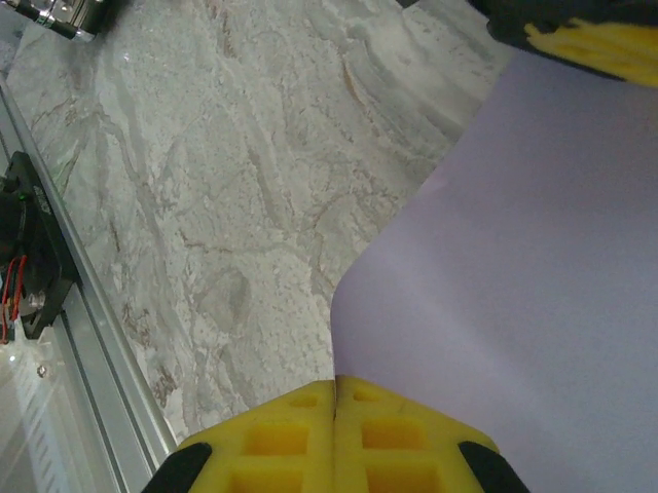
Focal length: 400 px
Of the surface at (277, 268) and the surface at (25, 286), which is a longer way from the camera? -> That's the surface at (25, 286).
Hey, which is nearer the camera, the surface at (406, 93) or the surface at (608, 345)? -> The surface at (608, 345) sits closer.
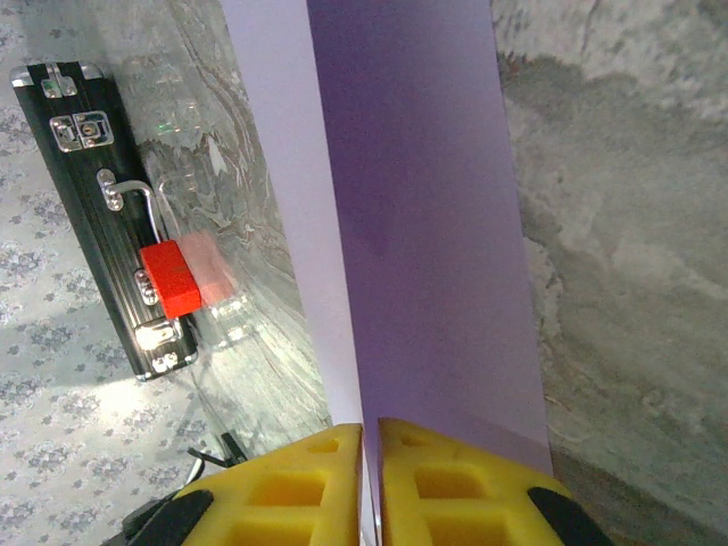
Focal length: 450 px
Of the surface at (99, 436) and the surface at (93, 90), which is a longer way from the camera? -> That's the surface at (99, 436).
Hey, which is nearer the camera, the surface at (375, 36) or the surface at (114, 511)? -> The surface at (375, 36) sits closer.
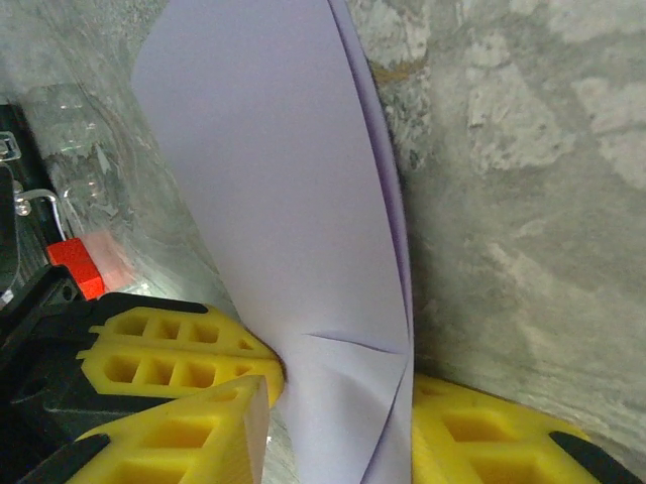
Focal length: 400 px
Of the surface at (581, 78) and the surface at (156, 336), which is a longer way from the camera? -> That's the surface at (156, 336).
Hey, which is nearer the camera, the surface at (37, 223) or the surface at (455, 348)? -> The surface at (455, 348) sits closer.
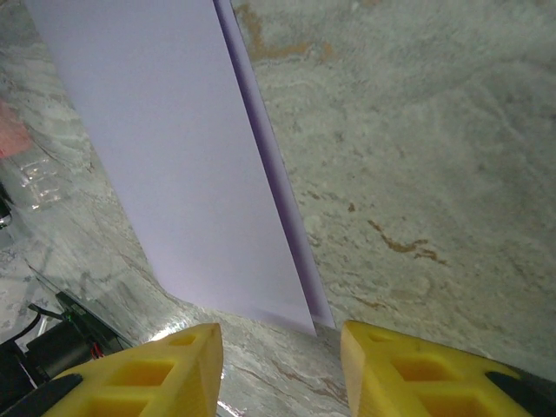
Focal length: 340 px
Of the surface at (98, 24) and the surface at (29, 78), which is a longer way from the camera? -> That's the surface at (29, 78).
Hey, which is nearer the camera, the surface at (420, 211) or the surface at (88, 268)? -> The surface at (420, 211) sits closer.
